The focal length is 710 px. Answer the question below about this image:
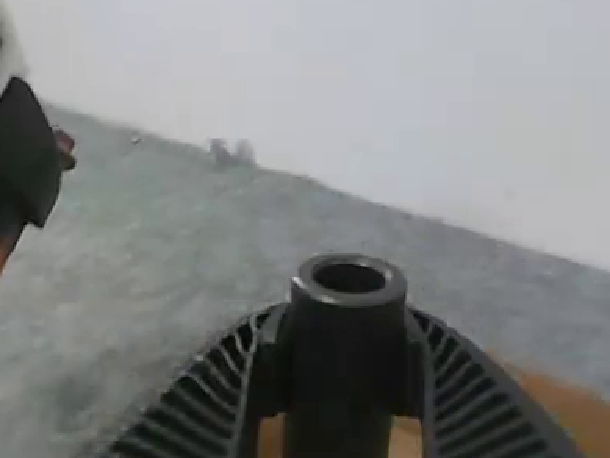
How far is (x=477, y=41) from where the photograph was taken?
0.38 m

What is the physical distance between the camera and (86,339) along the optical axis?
0.30 meters

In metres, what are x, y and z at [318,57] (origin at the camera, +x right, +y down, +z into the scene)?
(0.008, -0.107, 0.435)

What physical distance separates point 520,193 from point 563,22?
0.10m

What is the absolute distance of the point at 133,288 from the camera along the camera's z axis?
343 mm

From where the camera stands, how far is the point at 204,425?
0.10 meters

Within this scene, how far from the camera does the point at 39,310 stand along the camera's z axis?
0.32 m

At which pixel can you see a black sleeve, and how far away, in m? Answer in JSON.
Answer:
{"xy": [338, 404], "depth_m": 0.116}

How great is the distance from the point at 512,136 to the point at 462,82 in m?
0.04

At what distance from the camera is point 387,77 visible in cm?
41.6

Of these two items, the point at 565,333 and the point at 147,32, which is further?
the point at 147,32

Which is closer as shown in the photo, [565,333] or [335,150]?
[565,333]

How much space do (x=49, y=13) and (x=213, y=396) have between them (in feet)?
1.64

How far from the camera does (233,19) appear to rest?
0.46 m

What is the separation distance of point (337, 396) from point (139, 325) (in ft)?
0.70

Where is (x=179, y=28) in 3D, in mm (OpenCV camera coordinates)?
(-85, -136, 480)

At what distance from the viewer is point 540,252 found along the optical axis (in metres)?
0.40
